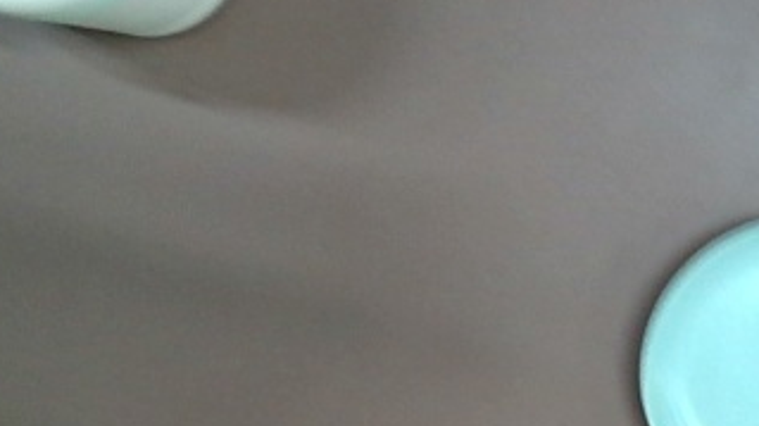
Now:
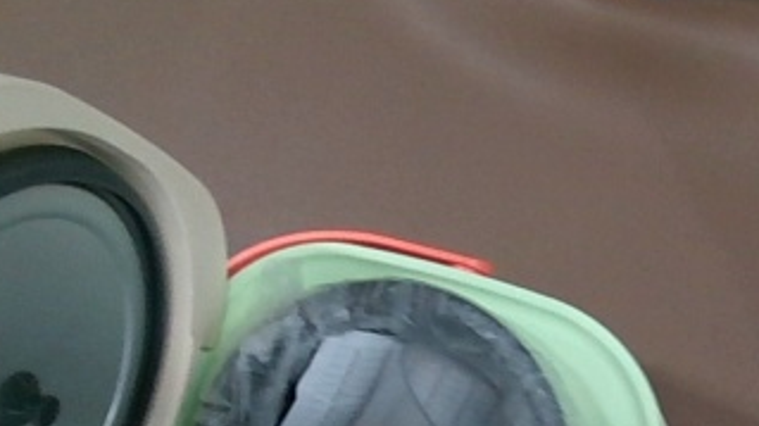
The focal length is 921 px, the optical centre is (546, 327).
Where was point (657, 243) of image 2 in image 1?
out of view
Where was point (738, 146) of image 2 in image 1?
out of view
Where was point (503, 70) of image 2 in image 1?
out of view
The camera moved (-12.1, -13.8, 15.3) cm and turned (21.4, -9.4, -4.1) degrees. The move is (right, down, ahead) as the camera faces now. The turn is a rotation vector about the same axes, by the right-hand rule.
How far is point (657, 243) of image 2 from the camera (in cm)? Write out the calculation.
Same point in image 1: out of view, so can't triangulate
Estimated depth ~ 48.9 cm
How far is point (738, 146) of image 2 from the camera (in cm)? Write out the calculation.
Same point in image 1: out of view, so can't triangulate
Estimated depth ~ 48.8 cm
